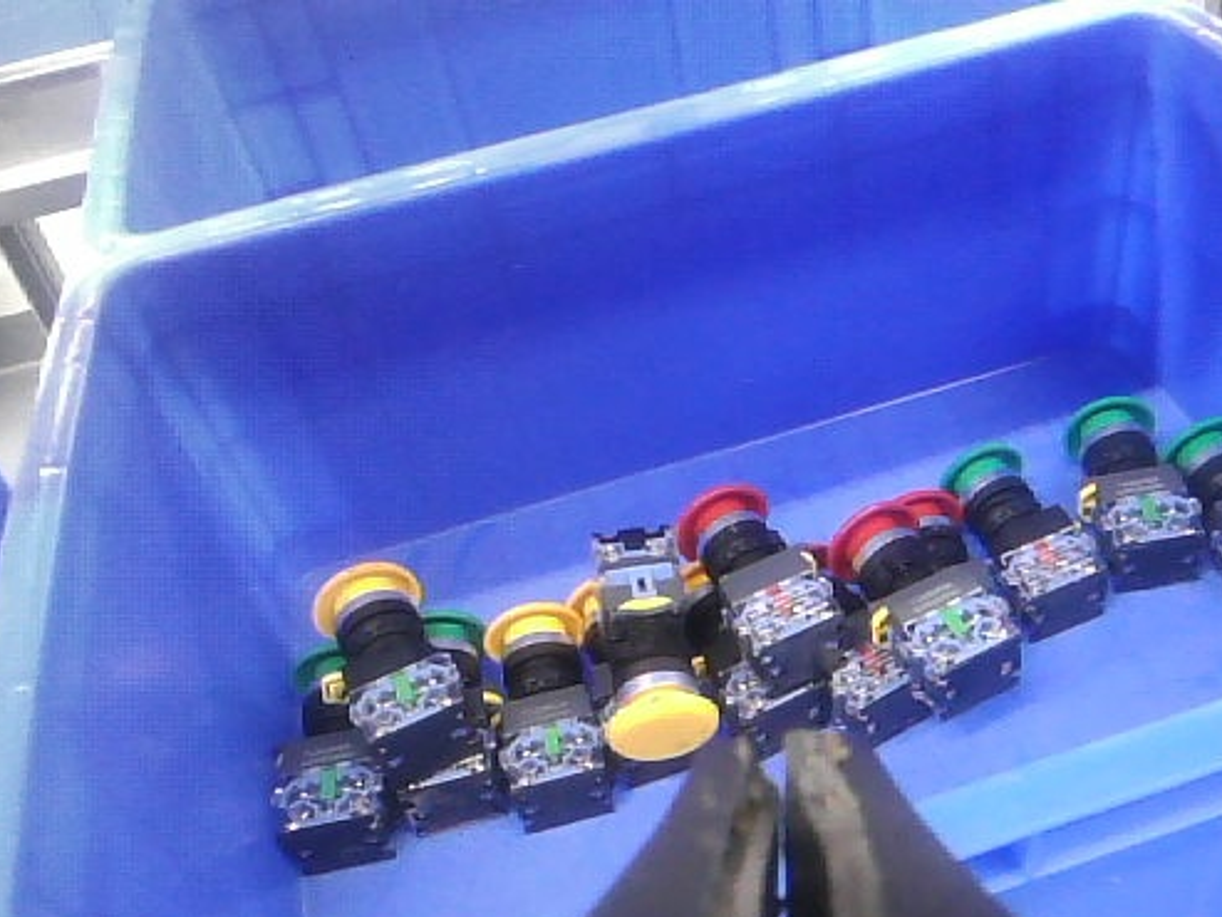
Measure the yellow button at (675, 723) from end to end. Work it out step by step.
True size ~ 3.7 cm
Endpoints: (608, 723), (717, 723)
Size in the image = 717 - 608 = 109 px
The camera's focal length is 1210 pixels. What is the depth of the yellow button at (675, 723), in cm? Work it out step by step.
Distance = focal length * true size / size in the image = 1210 * 3.7 / 109 = 41.1 cm
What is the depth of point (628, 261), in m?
0.478
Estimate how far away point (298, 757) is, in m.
0.425
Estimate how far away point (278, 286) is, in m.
0.443
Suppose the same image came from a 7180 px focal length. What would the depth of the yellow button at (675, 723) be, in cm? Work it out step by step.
Distance = focal length * true size / size in the image = 7180 * 3.7 / 109 = 243.7 cm
